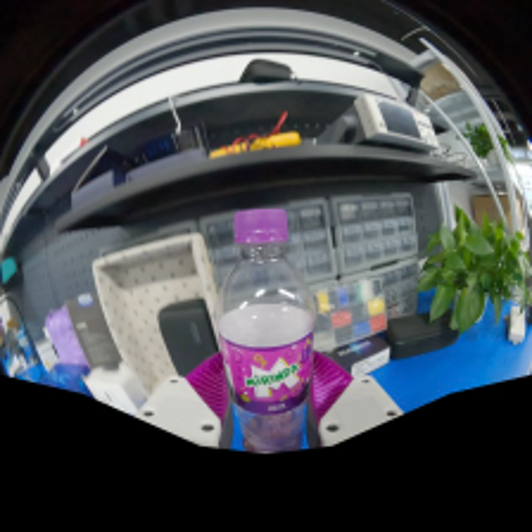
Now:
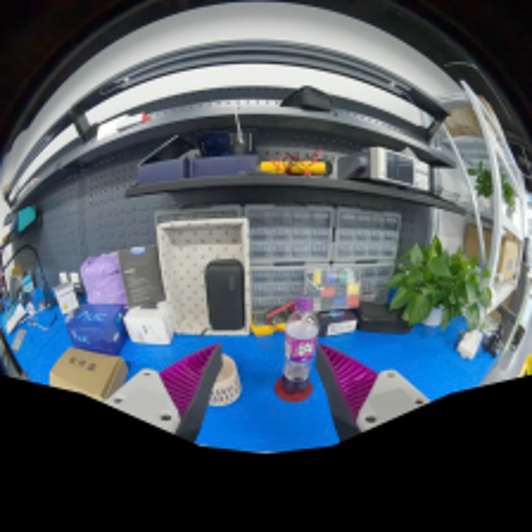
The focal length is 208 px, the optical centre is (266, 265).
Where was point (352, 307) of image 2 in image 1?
[379, 331]
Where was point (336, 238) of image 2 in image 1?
[338, 241]
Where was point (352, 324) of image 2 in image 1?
[385, 354]
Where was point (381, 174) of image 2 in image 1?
[379, 127]
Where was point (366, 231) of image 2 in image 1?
[376, 223]
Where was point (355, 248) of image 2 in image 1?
[366, 249]
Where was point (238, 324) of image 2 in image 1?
hidden
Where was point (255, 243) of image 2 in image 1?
[224, 270]
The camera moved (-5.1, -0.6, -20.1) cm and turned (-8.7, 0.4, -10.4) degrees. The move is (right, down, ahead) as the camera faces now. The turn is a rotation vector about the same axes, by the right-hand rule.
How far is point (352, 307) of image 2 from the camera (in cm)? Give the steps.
In image 1: (379, 331)
Lens distortion: too large to triangulate
Estimated depth ≈ 64.9 cm
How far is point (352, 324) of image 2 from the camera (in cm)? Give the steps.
In image 1: (385, 354)
Lens distortion: too large to triangulate
Estimated depth ≈ 59.7 cm
